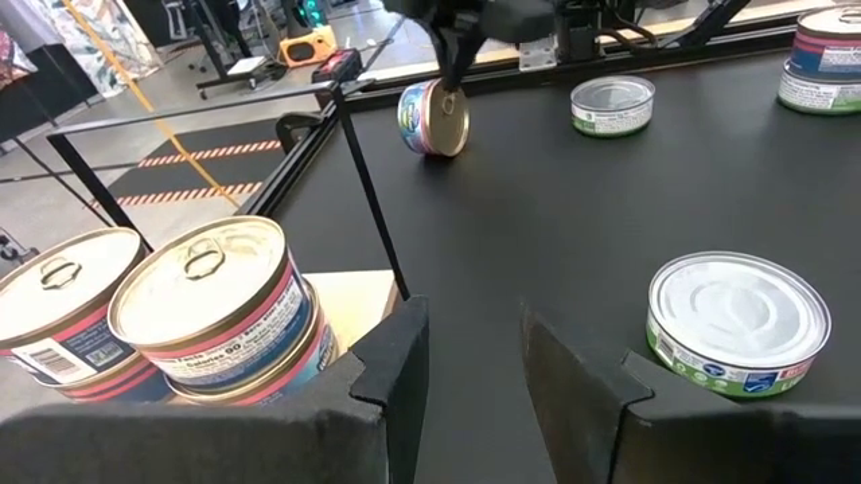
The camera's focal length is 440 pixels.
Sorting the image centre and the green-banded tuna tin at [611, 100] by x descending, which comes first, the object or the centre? The object.
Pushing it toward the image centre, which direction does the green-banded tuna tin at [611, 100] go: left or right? Left.
